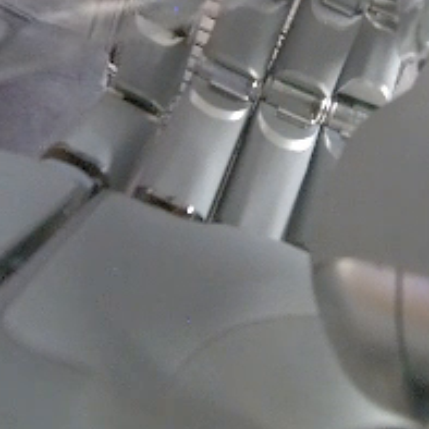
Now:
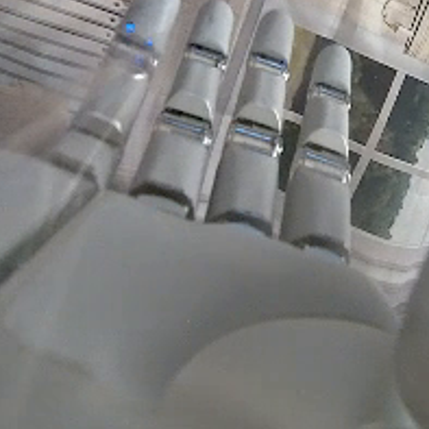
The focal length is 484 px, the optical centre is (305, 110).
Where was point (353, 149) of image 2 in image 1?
out of view
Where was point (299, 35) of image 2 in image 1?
out of view
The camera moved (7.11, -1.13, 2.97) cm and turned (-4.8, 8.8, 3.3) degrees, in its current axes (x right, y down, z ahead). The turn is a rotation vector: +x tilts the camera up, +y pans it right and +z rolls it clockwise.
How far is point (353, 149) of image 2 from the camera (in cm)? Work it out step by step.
Match in image 1: out of view, so can't triangulate
Depth ≈ 50.7 cm
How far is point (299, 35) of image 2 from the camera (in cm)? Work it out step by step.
Match in image 1: out of view, so can't triangulate
Depth ≈ 47.2 cm
